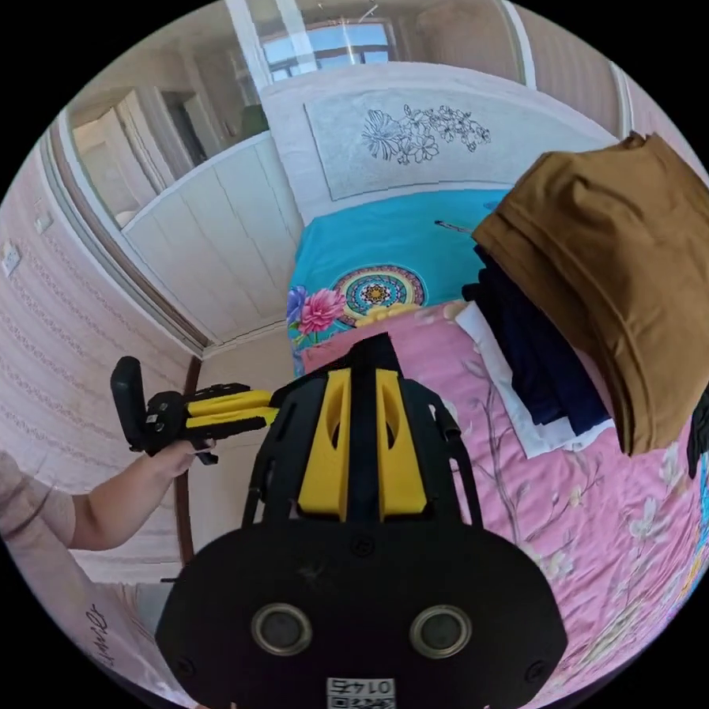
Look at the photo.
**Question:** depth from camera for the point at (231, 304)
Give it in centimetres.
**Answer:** approx. 113.7 cm

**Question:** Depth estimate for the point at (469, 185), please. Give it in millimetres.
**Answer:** approx. 667 mm

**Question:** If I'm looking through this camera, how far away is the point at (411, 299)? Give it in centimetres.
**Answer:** approx. 42.6 cm

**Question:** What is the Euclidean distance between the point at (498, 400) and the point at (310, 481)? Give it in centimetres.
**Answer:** approx. 29.0 cm

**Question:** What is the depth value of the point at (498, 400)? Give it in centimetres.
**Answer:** approx. 26.0 cm

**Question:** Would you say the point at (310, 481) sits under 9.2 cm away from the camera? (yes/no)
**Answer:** yes

